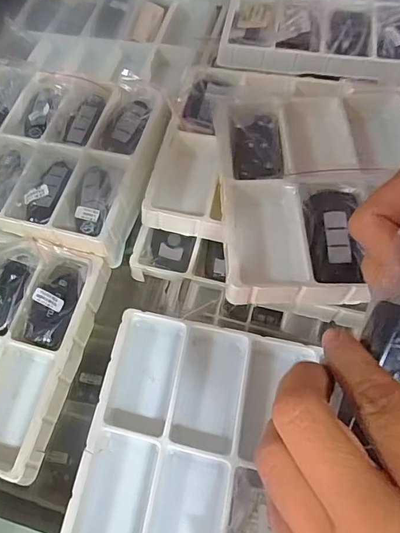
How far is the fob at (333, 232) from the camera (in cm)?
27.8
